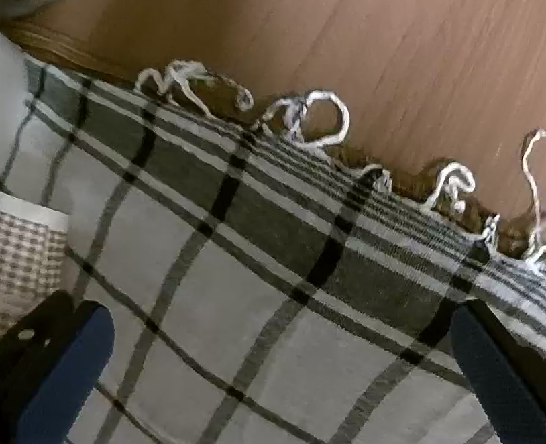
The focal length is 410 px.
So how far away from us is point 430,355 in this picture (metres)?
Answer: 0.160 meters
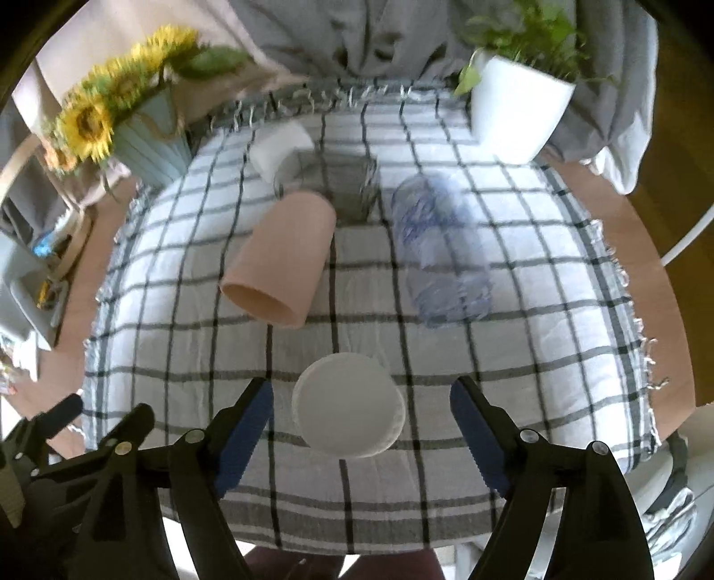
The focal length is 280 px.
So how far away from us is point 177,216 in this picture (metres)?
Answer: 0.312 meters
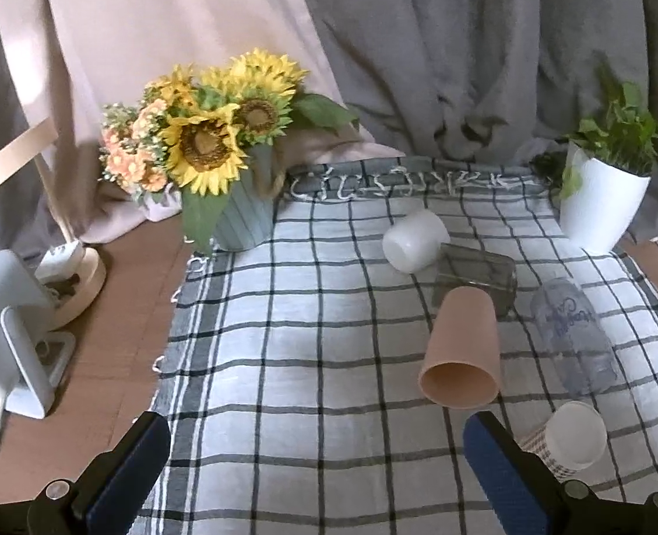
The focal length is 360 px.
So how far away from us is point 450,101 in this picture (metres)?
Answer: 0.507 meters
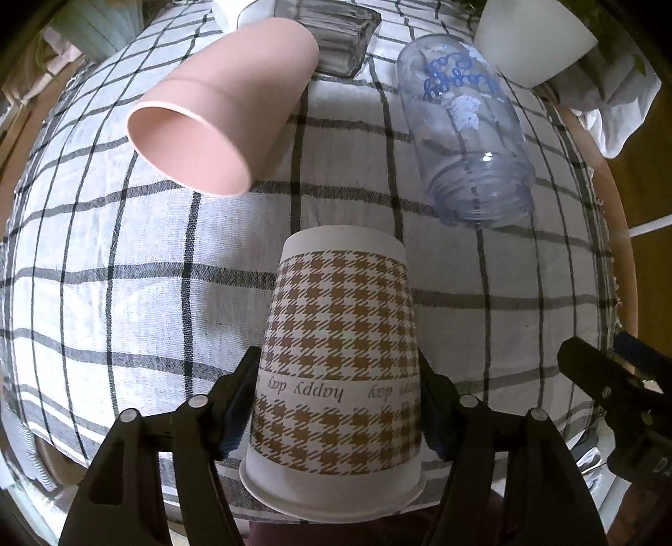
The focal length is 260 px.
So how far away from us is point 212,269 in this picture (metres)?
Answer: 0.124 meters
